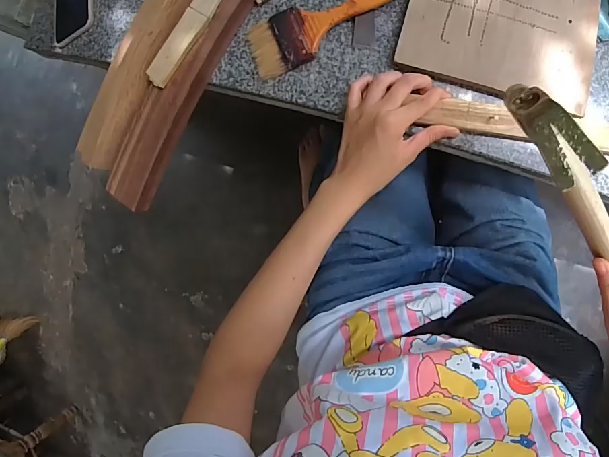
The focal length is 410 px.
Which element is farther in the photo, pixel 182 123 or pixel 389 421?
pixel 182 123

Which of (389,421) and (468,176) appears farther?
(468,176)

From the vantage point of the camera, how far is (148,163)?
0.448 metres

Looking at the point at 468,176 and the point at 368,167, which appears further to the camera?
the point at 468,176

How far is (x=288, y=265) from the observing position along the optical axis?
1.325 ft

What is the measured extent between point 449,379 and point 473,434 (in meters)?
0.061

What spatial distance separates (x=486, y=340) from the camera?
34.7 cm

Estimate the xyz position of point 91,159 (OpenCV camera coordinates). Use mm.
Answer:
(-264, -75, 449)

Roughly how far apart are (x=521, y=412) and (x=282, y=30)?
437mm

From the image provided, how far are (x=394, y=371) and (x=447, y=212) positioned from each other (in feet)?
0.966

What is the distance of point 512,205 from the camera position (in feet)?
1.581

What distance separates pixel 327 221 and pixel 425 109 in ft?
0.480

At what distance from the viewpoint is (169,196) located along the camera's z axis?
44.37 inches

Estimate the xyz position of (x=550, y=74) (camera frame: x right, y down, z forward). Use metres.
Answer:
(0.253, -0.163, 0.355)

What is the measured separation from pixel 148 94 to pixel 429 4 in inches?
13.07

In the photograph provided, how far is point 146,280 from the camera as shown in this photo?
1188mm

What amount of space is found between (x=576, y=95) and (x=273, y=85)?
33.5 cm

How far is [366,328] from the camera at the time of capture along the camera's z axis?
0.420 meters

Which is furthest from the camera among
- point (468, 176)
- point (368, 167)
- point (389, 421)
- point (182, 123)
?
point (468, 176)

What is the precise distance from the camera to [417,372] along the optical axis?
310mm

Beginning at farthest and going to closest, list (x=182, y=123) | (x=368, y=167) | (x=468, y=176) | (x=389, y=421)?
(x=468, y=176) → (x=182, y=123) → (x=368, y=167) → (x=389, y=421)

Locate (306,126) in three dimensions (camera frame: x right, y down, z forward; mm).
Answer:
(0, -252, 1011)

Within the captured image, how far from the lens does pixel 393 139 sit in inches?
14.92
